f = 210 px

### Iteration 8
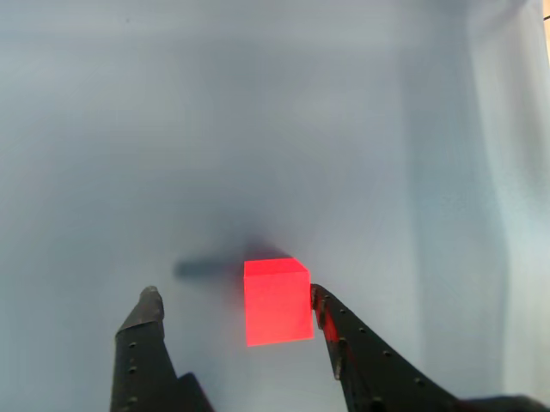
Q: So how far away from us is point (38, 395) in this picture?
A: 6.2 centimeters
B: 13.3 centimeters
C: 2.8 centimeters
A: B
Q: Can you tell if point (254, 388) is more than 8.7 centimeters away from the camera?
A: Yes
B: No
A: A
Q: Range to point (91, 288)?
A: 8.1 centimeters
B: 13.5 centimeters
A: B

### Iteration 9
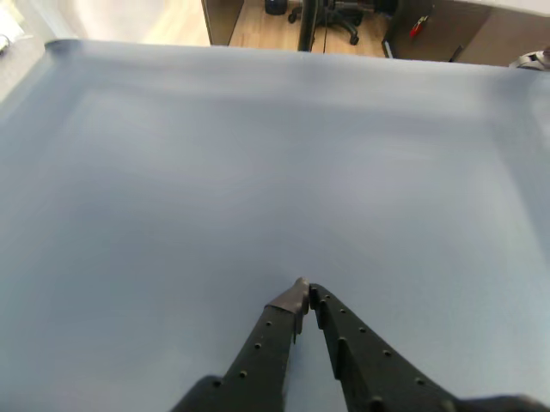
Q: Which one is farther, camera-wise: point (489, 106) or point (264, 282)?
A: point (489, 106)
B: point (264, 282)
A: A
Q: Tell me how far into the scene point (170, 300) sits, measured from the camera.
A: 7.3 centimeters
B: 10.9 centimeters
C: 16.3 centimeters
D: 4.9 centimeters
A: C
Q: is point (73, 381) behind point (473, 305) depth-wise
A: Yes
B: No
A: B
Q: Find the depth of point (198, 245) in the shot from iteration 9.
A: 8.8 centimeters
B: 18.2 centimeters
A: B
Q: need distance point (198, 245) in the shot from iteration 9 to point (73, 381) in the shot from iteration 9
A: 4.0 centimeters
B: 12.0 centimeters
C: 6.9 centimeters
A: B
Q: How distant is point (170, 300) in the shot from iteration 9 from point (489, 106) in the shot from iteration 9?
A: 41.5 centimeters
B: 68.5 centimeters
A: A
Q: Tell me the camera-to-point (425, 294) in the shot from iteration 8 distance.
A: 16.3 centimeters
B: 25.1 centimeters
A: A
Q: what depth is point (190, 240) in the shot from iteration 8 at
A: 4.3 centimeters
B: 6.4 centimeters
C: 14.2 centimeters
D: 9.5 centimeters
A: C
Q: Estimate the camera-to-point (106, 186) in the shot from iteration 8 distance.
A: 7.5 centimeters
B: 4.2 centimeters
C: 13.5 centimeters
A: C
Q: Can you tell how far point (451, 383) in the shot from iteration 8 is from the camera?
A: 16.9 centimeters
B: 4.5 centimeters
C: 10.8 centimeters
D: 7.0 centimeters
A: A
